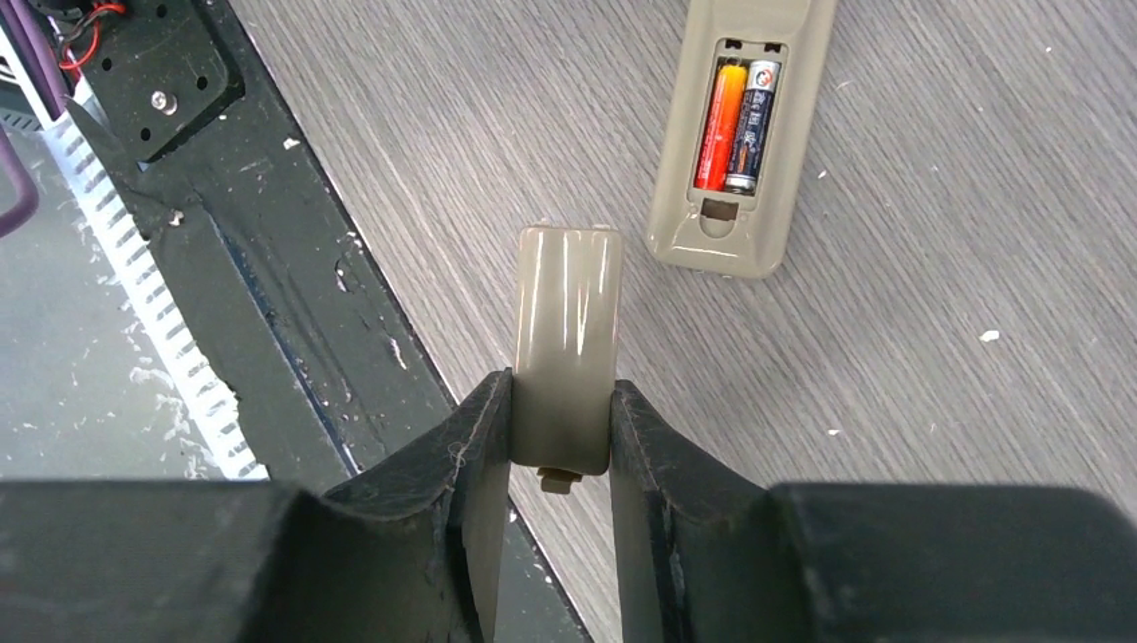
1. the battery cover broader than 2 in
Answer yes or no.
No
2. Check the length of the battery cover. Give it in inches.
2.1 in
3. Say the depth of the battery cover. Give it in inches.
5.2 in
